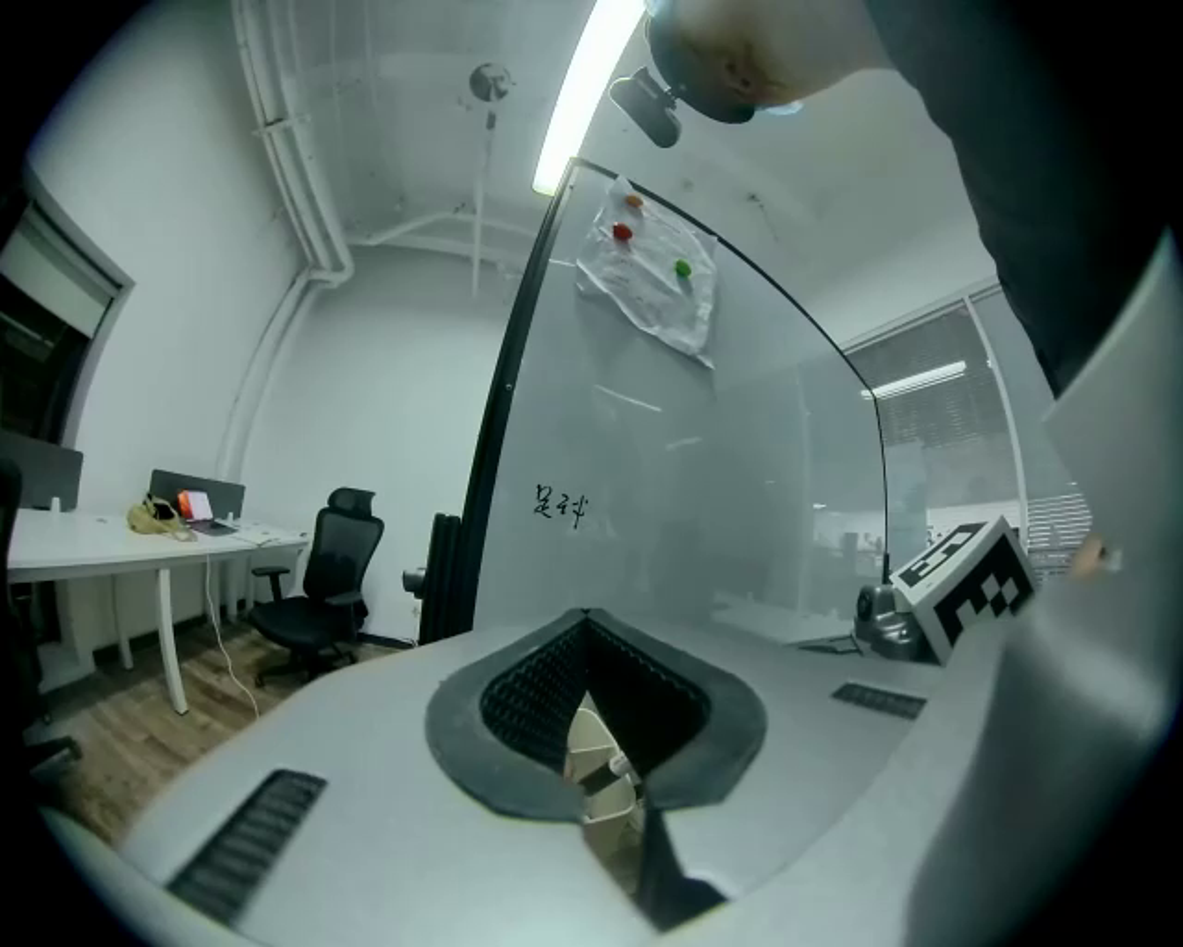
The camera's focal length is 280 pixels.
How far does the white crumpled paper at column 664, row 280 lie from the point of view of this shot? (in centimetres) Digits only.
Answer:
32.7
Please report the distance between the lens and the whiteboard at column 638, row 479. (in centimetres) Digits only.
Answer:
27.3
